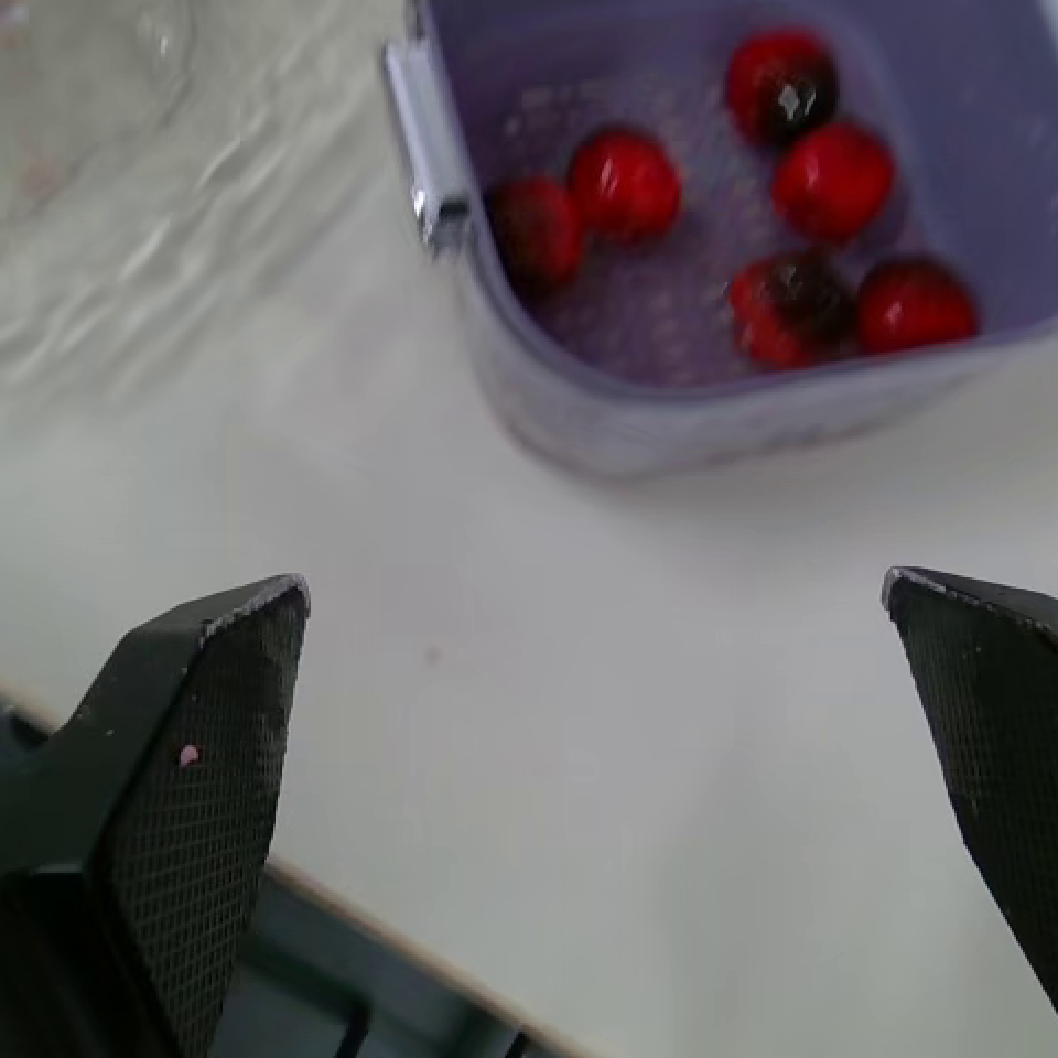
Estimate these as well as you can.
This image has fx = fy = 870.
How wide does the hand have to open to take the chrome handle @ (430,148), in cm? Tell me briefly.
The chrome handle @ (430,148): about 1.2 cm.

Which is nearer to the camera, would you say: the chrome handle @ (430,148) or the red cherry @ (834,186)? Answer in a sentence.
The chrome handle is in front.

